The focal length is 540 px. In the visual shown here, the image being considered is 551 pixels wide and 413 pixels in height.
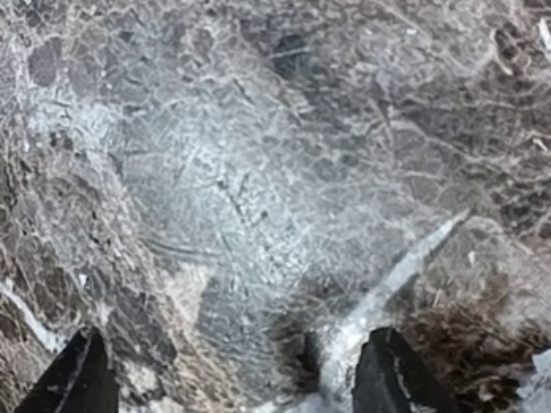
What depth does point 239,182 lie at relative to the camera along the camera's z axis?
0.116 m

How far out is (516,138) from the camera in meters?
0.089

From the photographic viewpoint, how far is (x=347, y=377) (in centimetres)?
10.4

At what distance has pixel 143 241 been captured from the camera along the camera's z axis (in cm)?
13.0

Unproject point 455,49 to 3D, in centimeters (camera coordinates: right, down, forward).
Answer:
(3.4, -2.8, 9.4)

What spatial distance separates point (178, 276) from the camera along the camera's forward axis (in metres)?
0.125

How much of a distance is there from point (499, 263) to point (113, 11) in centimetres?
11.4

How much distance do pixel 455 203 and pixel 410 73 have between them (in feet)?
0.084

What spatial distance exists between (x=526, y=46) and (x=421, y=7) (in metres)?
0.022

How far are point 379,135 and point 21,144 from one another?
0.113 meters

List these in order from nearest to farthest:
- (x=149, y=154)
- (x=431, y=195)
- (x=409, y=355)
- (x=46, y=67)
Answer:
(x=409, y=355) → (x=431, y=195) → (x=149, y=154) → (x=46, y=67)

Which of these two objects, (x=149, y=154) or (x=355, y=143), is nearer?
(x=355, y=143)

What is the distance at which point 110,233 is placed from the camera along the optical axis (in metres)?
0.136

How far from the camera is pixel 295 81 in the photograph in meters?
0.110

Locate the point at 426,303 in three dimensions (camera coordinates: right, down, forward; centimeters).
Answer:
(2.8, 1.8, 9.7)

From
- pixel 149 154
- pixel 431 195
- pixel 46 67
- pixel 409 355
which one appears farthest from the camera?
pixel 46 67

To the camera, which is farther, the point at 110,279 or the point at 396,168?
the point at 110,279

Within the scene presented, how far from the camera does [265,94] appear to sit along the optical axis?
11.3 cm

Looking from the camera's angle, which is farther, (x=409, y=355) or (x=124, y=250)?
(x=124, y=250)

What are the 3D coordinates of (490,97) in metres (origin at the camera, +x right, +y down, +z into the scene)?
(0.039, -0.019, 0.091)

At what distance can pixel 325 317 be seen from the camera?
0.107m

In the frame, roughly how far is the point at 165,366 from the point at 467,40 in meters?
0.099
